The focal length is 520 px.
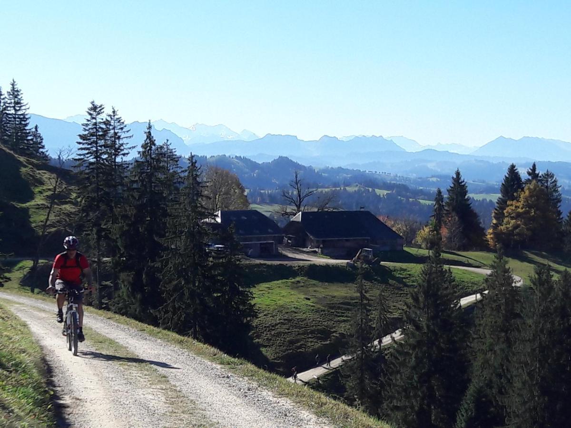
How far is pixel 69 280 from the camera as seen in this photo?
12.1 metres

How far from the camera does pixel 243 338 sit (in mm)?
32688

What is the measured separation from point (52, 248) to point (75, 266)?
164ft

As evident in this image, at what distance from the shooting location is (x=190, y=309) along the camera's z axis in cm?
2839

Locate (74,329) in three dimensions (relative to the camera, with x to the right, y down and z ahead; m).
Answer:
(-4.92, 2.71, 12.16)

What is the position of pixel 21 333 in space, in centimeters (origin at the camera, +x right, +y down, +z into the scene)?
(-719, 325, 1419)

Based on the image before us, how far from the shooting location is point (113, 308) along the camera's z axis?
33.7 m

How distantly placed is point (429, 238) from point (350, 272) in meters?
21.5

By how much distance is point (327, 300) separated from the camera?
5412cm

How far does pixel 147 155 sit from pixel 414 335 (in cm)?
2202

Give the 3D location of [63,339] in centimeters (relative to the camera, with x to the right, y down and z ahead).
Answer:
(-609, 345, 1427)

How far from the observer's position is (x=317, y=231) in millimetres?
76938

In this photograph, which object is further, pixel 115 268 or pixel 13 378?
pixel 115 268

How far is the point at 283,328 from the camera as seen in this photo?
151 feet

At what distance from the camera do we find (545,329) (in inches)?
1112

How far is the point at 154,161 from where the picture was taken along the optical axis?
37969 mm

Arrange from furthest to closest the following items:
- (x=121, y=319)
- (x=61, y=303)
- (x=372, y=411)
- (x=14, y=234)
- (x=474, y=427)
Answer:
(x=14, y=234), (x=372, y=411), (x=474, y=427), (x=121, y=319), (x=61, y=303)

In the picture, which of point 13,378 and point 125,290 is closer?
point 13,378

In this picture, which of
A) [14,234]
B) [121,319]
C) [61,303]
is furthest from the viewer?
[14,234]

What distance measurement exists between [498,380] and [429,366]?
16.2 ft

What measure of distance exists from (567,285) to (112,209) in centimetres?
3070

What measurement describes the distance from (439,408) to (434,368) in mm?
2169
